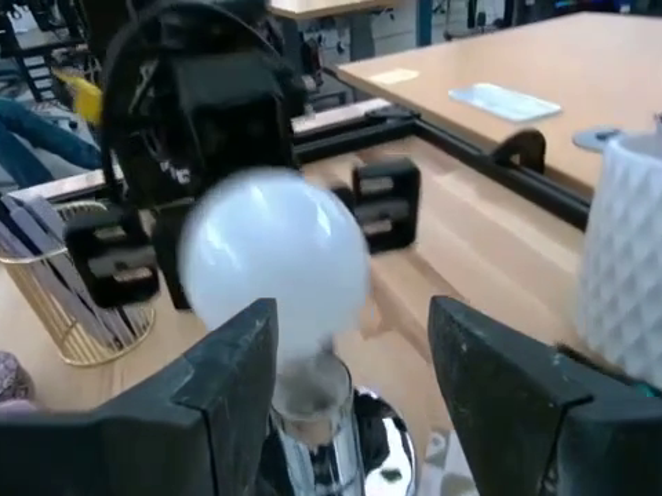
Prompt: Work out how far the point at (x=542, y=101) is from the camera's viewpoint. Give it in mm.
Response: 688 millimeters

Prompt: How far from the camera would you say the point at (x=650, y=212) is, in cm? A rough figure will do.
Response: 22 centimeters

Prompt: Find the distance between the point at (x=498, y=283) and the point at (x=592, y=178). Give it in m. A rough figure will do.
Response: 0.21 meters

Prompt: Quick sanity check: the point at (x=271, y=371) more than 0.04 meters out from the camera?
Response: yes

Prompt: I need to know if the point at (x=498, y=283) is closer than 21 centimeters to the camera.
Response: no

